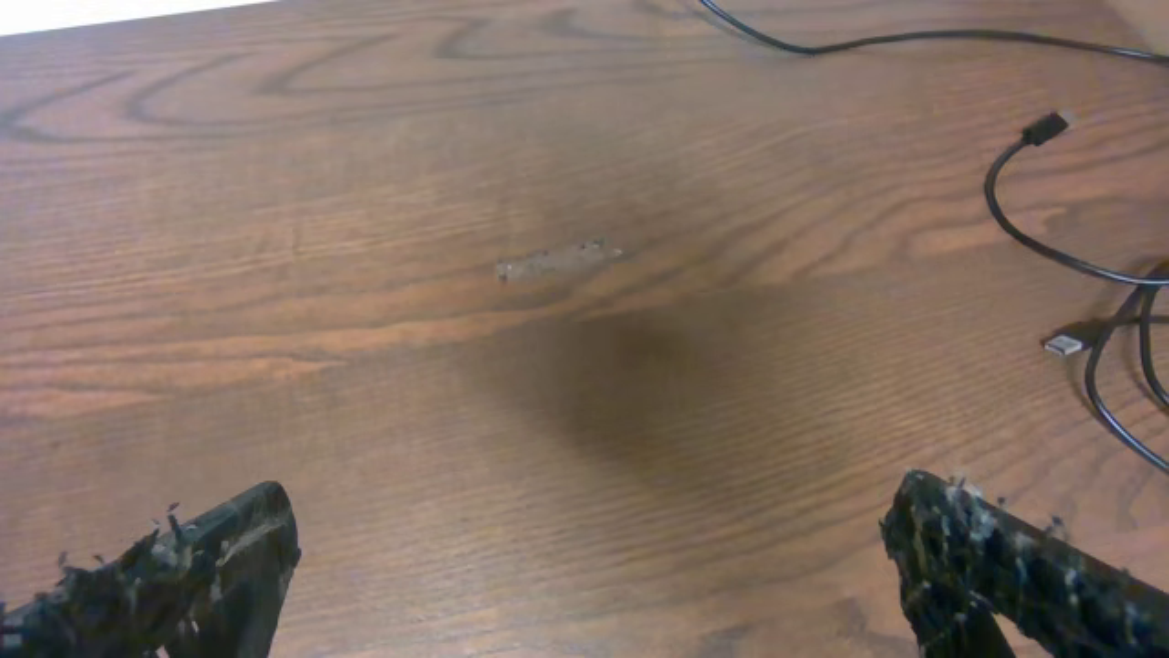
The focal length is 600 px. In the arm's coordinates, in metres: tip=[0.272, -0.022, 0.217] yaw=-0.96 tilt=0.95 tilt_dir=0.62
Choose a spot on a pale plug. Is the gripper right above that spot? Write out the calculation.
Pale plug: at (1067, 342)
Going straight down, the gripper lands at: (583, 624)
Offset right in the picture ≈ 0.288 m
Offset up in the picture ≈ 0.153 m
Picture right, in the arm's axes = (cos(yaw), sin(yaw)) = (cos(-0.96), sin(-0.96)) = (0.574, -0.819)
Picture up, in the arm's axes = (-sin(yaw), cos(yaw)) = (0.819, 0.574)
Move = offset right × picture right + offset up × picture up = 0.288 × (0.574, -0.819) + 0.153 × (0.819, 0.574) = (0.291, -0.148) m
New position = tip + move = (0.272, -0.022) + (0.291, -0.148) = (0.563, -0.170) m
Distance to move = √(0.291² + (-0.148)²) = 0.326 m
Lined up (within 0.02 m)? 0.326 ≥ 0.02, so no
